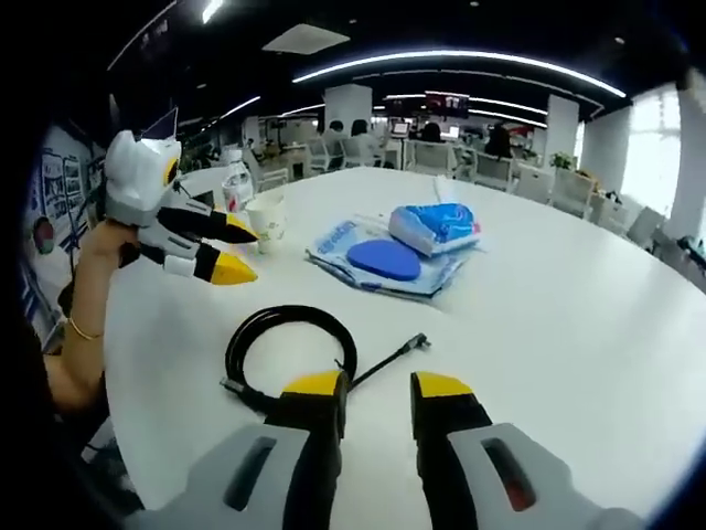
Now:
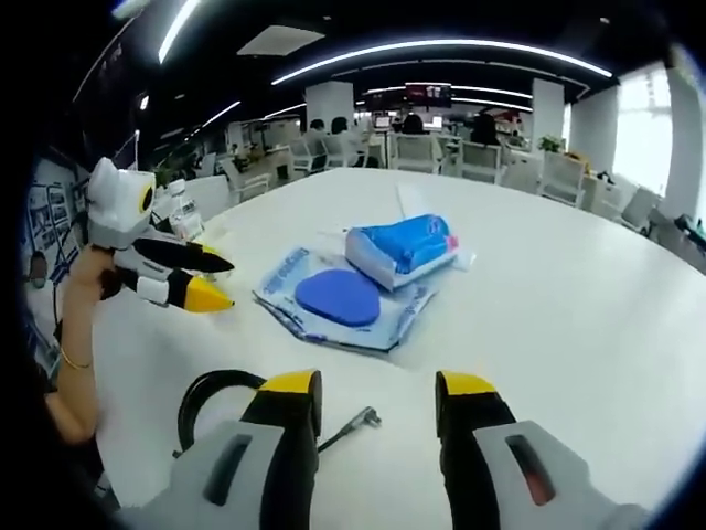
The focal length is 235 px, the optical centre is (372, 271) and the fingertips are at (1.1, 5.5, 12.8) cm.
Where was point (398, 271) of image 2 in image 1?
[437, 240]
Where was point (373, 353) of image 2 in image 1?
[418, 299]
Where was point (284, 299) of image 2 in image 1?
[336, 258]
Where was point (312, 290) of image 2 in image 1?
[362, 253]
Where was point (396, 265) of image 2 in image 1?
[435, 235]
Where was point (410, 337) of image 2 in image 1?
[446, 290]
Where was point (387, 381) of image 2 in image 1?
[431, 318]
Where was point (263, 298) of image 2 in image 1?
[317, 256]
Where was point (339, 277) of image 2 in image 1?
[384, 245]
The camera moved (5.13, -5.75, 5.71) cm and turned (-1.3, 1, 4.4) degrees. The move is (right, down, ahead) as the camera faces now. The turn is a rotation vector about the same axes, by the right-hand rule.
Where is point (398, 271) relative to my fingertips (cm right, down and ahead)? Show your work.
Match in image 1: (437, 240)
Lens distortion: small
Without the rotation = (437, 240) rotated by (1.3, -1, -4.4) degrees = (430, 230)
Shift in y = 230 - 271 = -41 px
Pixels from centre = 230 - 271 = -41 px
Depth = (focal length × move down - pixels from centre × move ahead) / shift = (235 × (-5.75) - (-41) × 5.71) / (-41) = (-1351.25 - (-234.11)) / (-41) = -1117.14 / (-41) = 27.2 cm
Right of the camera = (x - centre x) × depth / focal length = (398 - 372) × 27.2 / 235 = 3.0 cm
Down from the camera = (y - centre y) × depth / focal length = (271 - 271) × 27.2 / 235 = 0.0 cm
From the fingertips = (right, down, depth) - fingertips = (3.0, 0.0, 27.2) - (1.1, 5.5, 12.8) = (1.9, -5.5, 14.4) cm
Between the fingers? no
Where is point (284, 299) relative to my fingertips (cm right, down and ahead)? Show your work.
Match in image 1: (336, 258)
Lens distortion: too large to triangulate
Depth ≈ 28.0 cm
Right of the camera ≈ -11.2 cm
Down from the camera ≈ 3.6 cm
From the fingertips = (right, down, depth) - fingertips = (-11.2, 3.6, 28.0) - (1.1, 5.5, 12.8) = (-12.3, -1.9, 15.2) cm
Between the fingers? no
